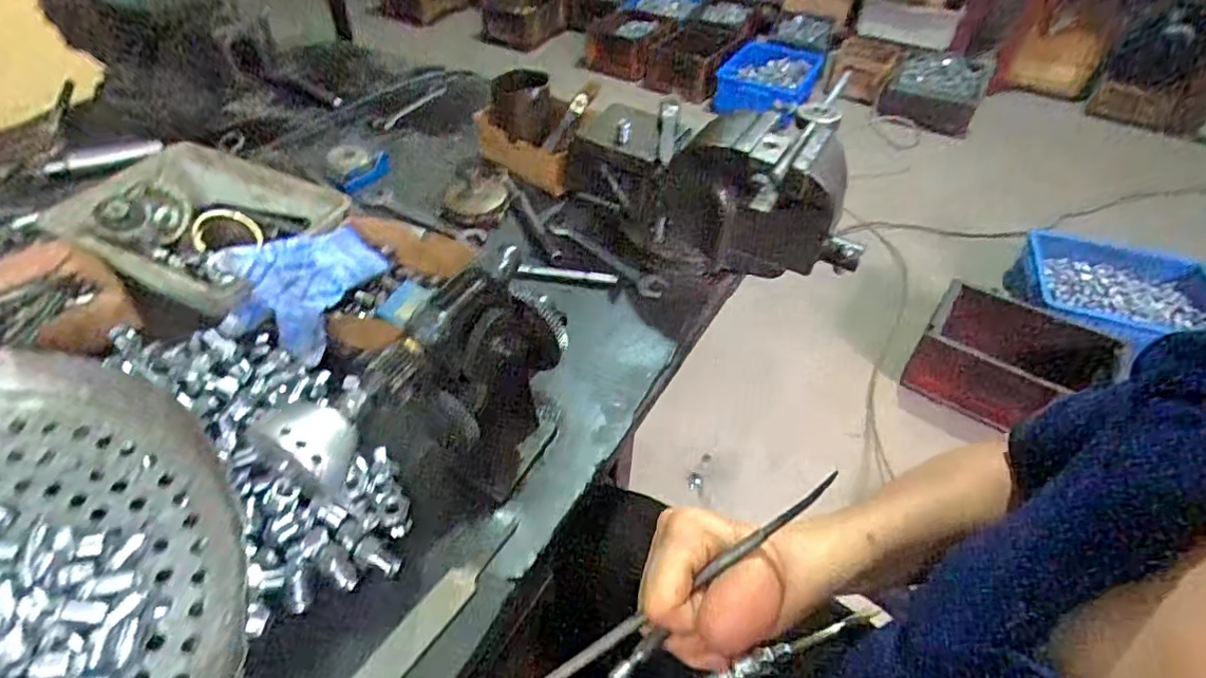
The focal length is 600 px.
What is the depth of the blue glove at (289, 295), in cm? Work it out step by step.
Edge pixels: (210, 265), (392, 265)
Physical span across the view ≈ 17.3 cm
Span in pixels = 392 − 210 = 182 px
Depth = focal length × physical span ÷ span in pixels = 600 × 17.3 ÷ 182 = 57.0 cm
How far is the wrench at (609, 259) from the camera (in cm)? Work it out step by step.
Edge pixels: (548, 229), (663, 293)
Physical span across the view ≈ 15.0 cm
Span in pixels = √((663 − 548)² + (293 − 229)²) = 132 px
Depth = focal length × physical span ÷ span in pixels = 600 × 15.0 ÷ 132 = 68.2 cm
